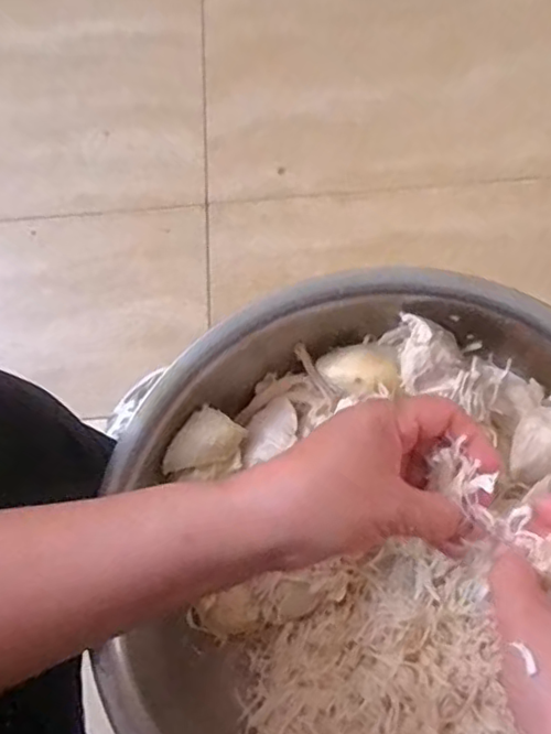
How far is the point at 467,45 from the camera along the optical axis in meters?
0.93

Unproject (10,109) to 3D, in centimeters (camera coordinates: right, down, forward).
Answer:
(-35.0, -34.2, 99.1)

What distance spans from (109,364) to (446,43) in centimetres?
62.0

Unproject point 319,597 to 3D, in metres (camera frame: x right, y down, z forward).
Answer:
(0.034, 0.172, 0.489)

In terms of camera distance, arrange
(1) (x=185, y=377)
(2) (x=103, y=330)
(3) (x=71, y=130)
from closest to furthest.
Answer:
(1) (x=185, y=377) → (2) (x=103, y=330) → (3) (x=71, y=130)

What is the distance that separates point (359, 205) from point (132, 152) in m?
0.31

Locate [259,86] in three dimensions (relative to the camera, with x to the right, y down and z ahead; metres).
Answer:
(-0.015, -0.372, 0.948)

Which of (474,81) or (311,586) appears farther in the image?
(474,81)

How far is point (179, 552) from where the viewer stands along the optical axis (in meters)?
0.28

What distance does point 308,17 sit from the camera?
974 mm

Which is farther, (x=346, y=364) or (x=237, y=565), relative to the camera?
(x=346, y=364)

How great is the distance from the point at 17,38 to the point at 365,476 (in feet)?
3.18

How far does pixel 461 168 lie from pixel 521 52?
0.632ft

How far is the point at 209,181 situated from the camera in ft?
2.94

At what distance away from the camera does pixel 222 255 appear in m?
0.86

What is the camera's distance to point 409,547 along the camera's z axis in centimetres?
50.3

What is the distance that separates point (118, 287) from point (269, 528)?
0.65 meters

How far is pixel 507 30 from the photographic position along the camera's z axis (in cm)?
92.4

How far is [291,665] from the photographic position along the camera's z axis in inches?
18.72

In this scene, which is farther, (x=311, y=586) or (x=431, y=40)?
(x=431, y=40)

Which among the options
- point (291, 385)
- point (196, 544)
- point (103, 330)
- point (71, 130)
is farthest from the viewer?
point (71, 130)

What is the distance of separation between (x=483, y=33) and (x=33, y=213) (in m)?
0.64

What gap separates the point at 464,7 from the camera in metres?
0.95
